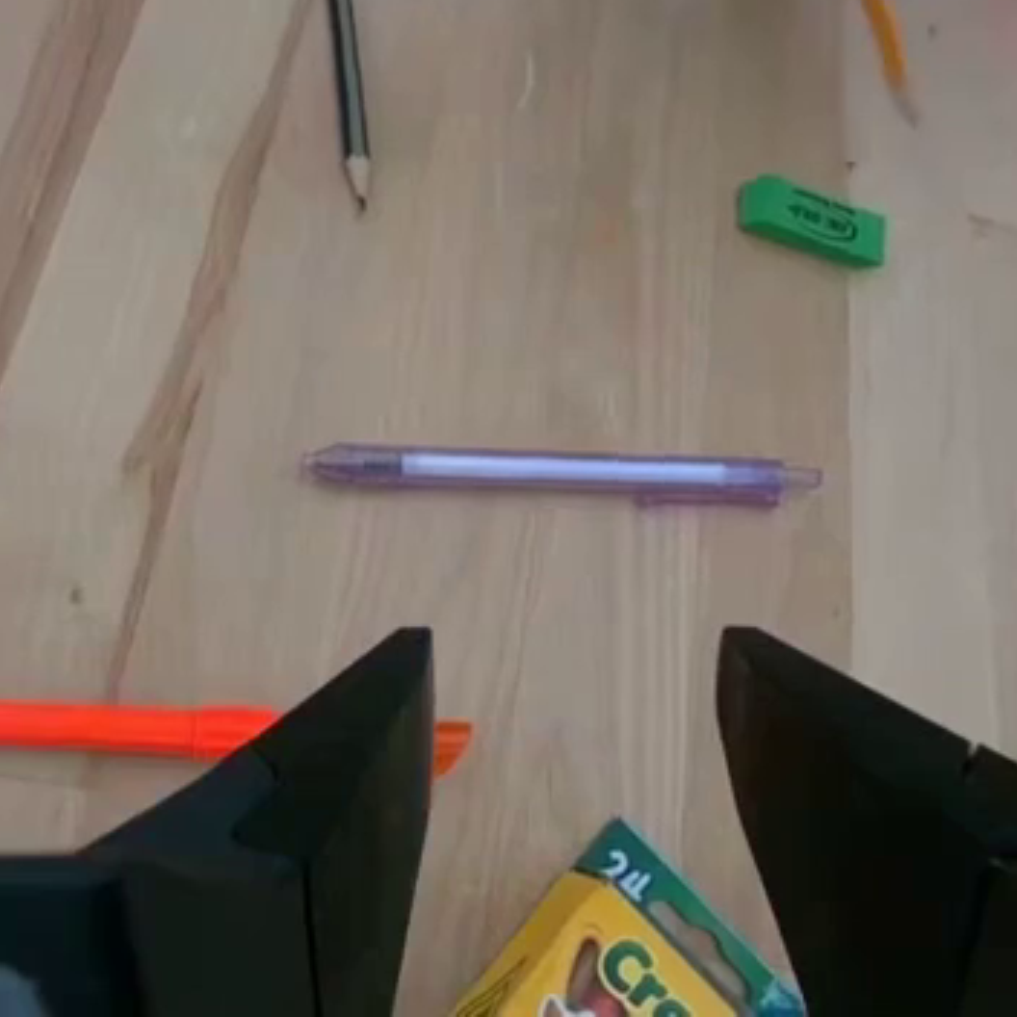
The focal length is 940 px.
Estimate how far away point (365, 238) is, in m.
0.27
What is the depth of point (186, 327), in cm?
24.6
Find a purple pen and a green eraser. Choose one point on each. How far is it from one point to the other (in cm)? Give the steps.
Purple pen: pixel (663, 481), depth: about 25.7 cm
Green eraser: pixel (790, 218), depth: about 29.8 cm
Offset across the image: about 9.8 cm
Depth offset = 29.8 - 25.7 = 4.1 cm
Total distance = sqrt(offset across the image^2 + depth offset^2) = sqrt(9.8^2 + 4.1^2) = 10.6 cm
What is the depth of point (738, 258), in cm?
29.6
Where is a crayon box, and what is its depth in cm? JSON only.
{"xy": [605, 957], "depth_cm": 19.1}
